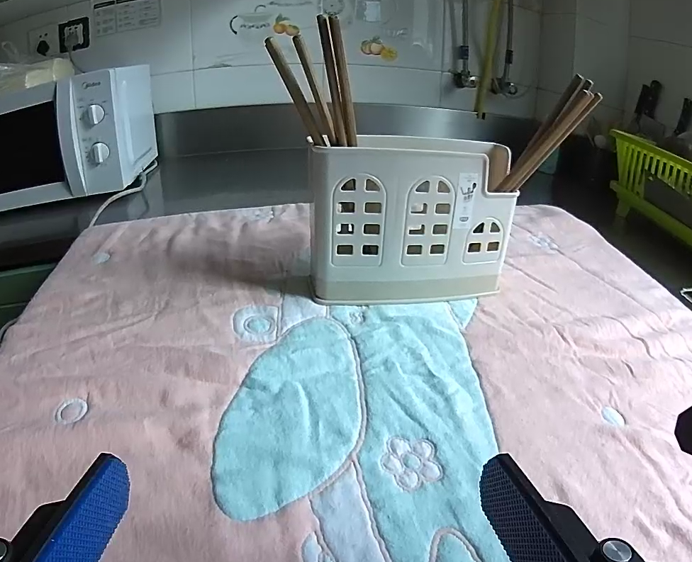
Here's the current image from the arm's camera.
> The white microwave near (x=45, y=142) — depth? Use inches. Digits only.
25.5
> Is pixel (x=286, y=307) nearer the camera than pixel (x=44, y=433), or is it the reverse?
pixel (x=44, y=433)
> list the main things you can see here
chopsticks, plastic holder, towel, microwave, green rack, gripper fingers
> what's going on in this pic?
A gripper faces a light plastic holder with chopsticks in it, standing on a pink and blue towel in a kitchen with a microwave behind.
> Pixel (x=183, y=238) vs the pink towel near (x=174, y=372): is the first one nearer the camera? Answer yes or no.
no
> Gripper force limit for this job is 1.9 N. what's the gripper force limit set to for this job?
The gripper force limit is 1.9 N.
